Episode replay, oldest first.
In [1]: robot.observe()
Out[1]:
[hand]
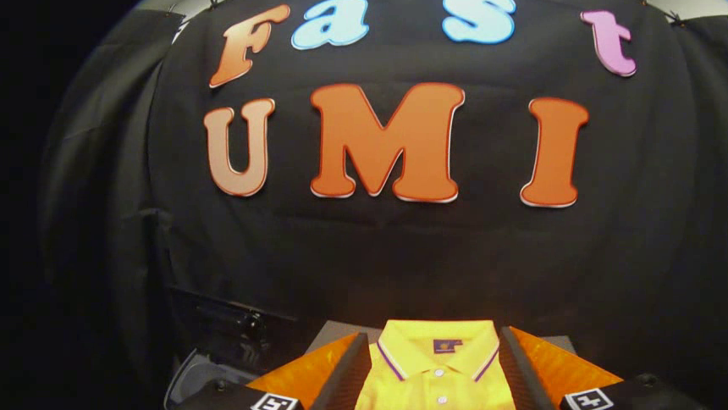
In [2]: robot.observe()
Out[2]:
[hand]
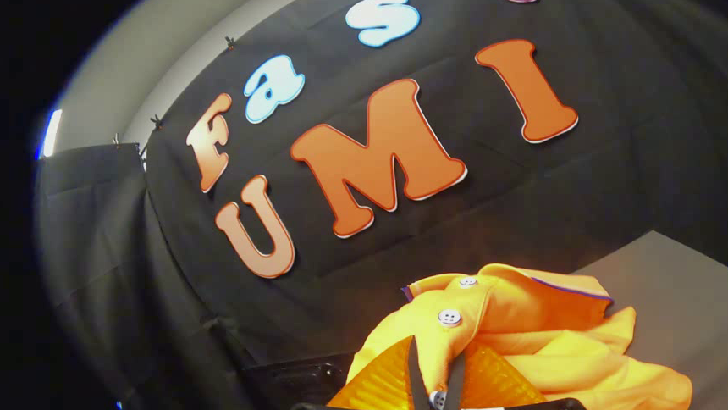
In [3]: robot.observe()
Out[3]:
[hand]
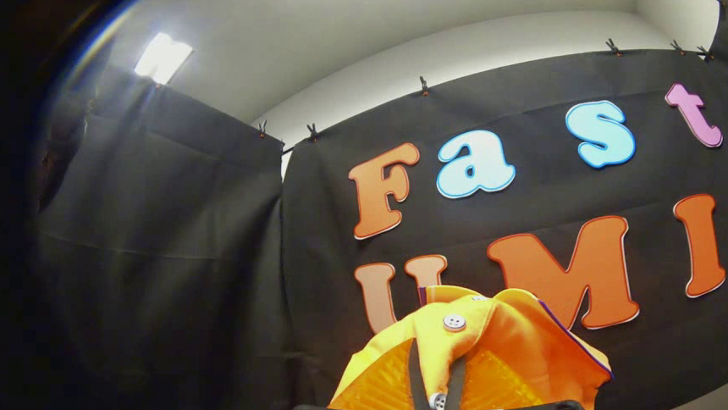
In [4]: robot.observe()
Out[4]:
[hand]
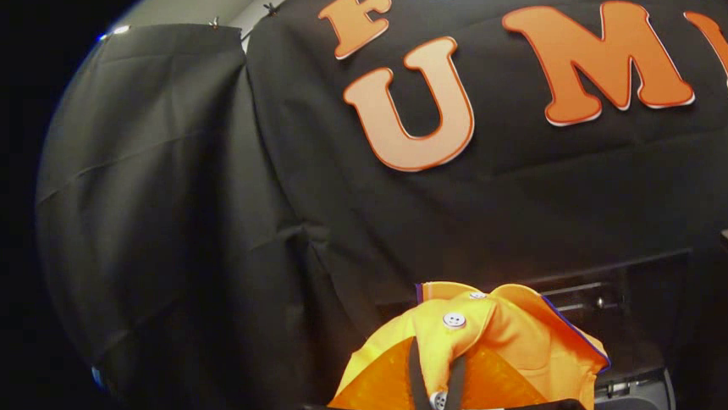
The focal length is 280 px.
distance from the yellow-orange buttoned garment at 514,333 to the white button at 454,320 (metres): 0.034
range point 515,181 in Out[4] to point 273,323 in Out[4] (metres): 0.730
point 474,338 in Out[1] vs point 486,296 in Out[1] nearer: point 474,338 in Out[1]
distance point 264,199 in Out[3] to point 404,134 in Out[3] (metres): 0.633
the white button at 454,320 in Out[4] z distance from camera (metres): 0.118
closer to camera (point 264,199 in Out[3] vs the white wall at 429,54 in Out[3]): point 264,199 in Out[3]
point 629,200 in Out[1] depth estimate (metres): 0.511
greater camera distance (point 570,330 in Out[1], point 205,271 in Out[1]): point 205,271 in Out[1]
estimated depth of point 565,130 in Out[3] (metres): 0.668
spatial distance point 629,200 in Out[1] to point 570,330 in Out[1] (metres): 0.506
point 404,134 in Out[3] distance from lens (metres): 1.059
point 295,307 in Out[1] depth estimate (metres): 0.820
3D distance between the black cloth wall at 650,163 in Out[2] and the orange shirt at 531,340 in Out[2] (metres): 0.697
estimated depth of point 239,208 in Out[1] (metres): 0.820
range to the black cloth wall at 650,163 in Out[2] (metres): 0.398
